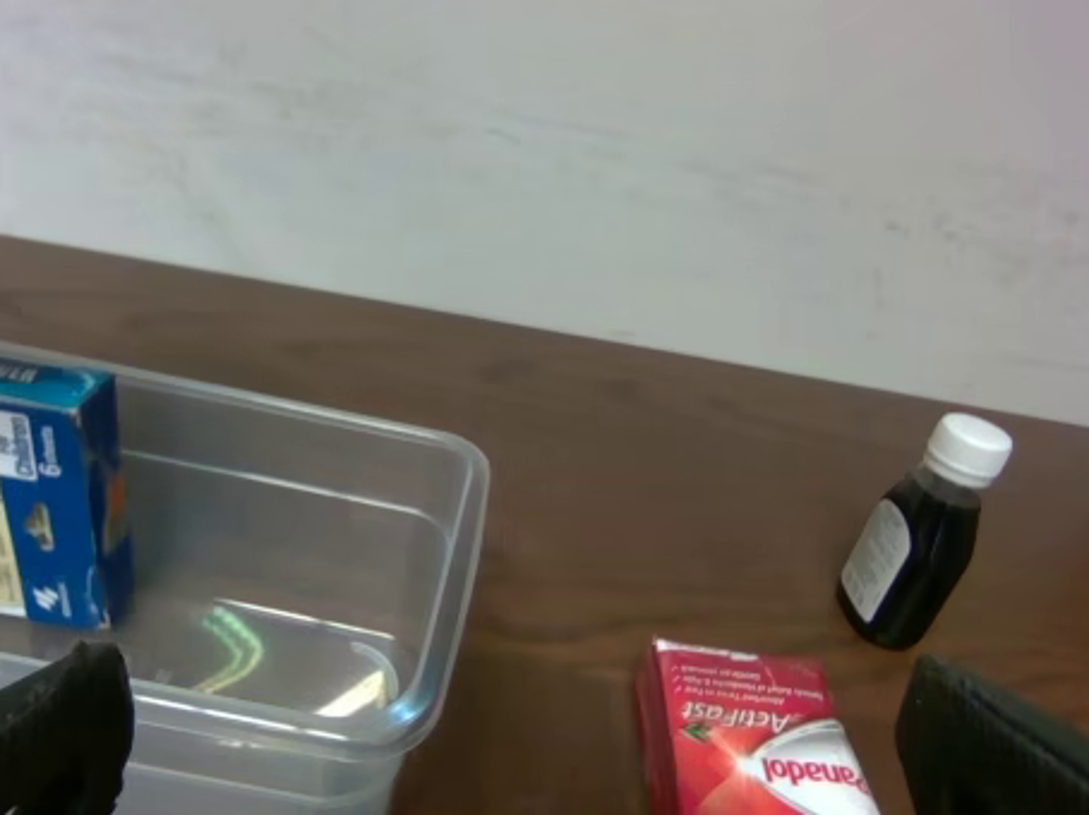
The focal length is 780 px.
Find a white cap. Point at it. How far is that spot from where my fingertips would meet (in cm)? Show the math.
Where the fingertips would meet: at (511, 714), depth: about 9.5 cm
White cap: at (970, 444), depth: about 32.6 cm
Forward = object depth - fingertip depth = 32.6 - 9.5 = 23.1 cm
Right of the fingertips: about 19.3 cm
Down from the fingertips: about -2.8 cm
Straight-line distance = sqrt(forward^2 + right^2 + down^2) = sqrt(23.1^2 + 19.3^2 + (-2.8)^2) = 30.2 cm
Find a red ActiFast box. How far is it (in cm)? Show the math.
Pixel: (756, 787)
Edge pixels: (646, 751), (852, 751)
Apparent size = 852 - 646 = 206 px
Real size: about 6.9 cm
Distance from the camera = focal length * real size / apparent size = 780 * 6.9 / 206 = 26.1 cm
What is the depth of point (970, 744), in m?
0.081
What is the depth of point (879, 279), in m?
0.587
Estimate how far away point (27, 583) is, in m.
0.271
